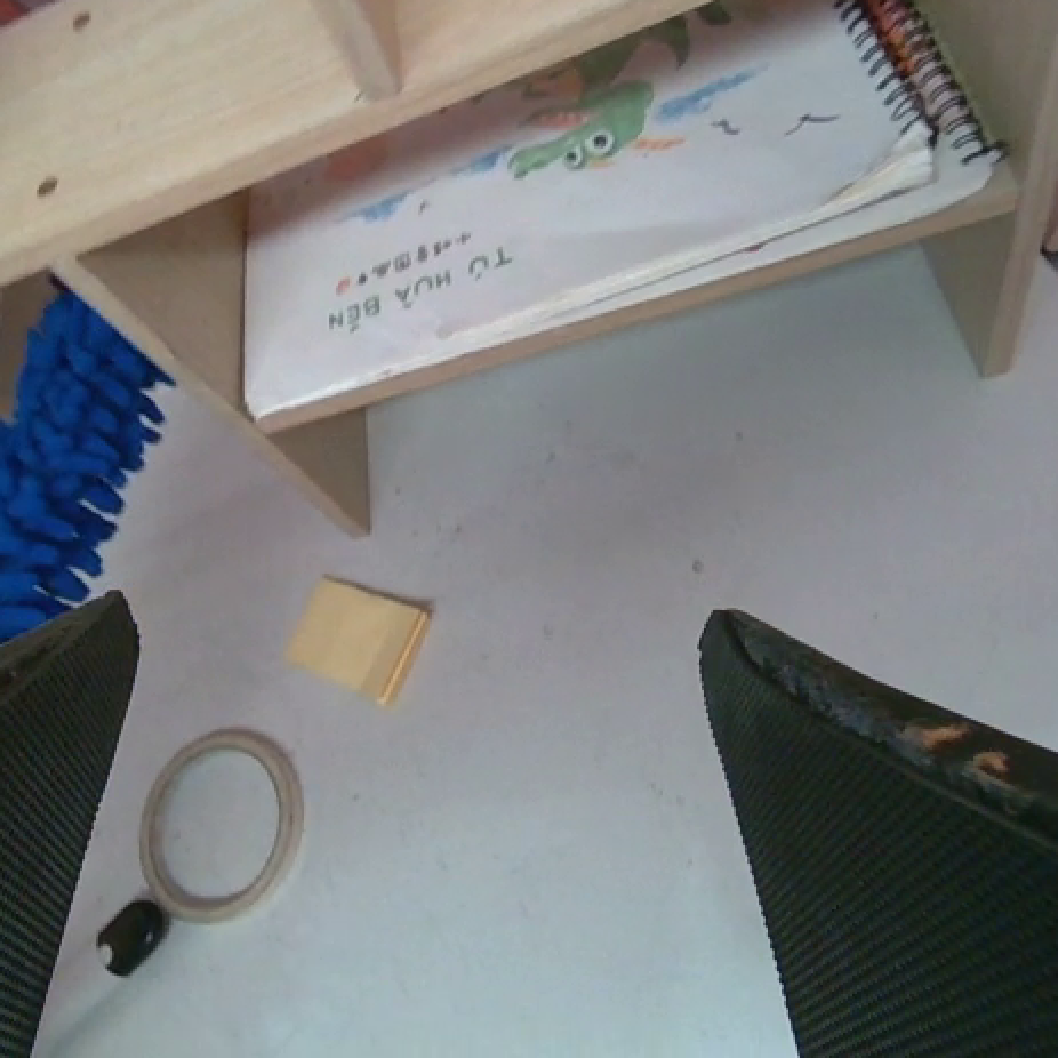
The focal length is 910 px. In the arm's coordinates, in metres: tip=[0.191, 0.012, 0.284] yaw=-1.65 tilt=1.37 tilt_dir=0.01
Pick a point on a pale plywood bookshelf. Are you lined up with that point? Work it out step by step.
Pale plywood bookshelf: at (87, 145)
Where the gripper would land, going straight down: (681, 848)
Offset right in the picture ≈ -0.144 m
Offset up in the picture ≈ 0.211 m
Picture right, in the arm's axes = (cos(yaw), sin(yaw)) = (cos(-1.65), sin(-1.65)) = (-0.079, -0.997)
Picture up, in the arm's axes = (-sin(yaw), cos(yaw)) = (0.997, -0.079)
Move = offset right × picture right + offset up × picture up = -0.144 × (-0.079, -0.997) + 0.211 × (0.997, -0.079) = (0.222, 0.127) m
Goal = tip + move = (0.191, 0.012) + (0.222, 0.127) = (0.413, 0.139) m
Distance to move = √(0.222² + 0.127²) = 0.256 m
Lined up (within 0.02 m)? 0.256 ≥ 0.02, so no
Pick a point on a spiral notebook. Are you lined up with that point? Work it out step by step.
Spiral notebook: at (682, 156)
Where the gripper would land, going straight down: (681, 848)
Offset right in the picture ≈ 0.050 m
Offset up in the picture ≈ 0.238 m
Picture right, in the arm's axes = (cos(yaw), sin(yaw)) = (cos(-1.65), sin(-1.65)) = (-0.079, -0.997)
Picture up, in the arm's axes = (-sin(yaw), cos(yaw)) = (0.997, -0.079)
Move = offset right × picture right + offset up × picture up = 0.050 × (-0.079, -0.997) + 0.238 × (0.997, -0.079) = (0.233, -0.069) m
Goal = tip + move = (0.191, 0.012) + (0.233, -0.069) = (0.424, -0.057) m
Distance to move = √(0.233² + (-0.069)²) = 0.243 m
Lined up (within 0.02 m)? 0.243 ≥ 0.02, so no
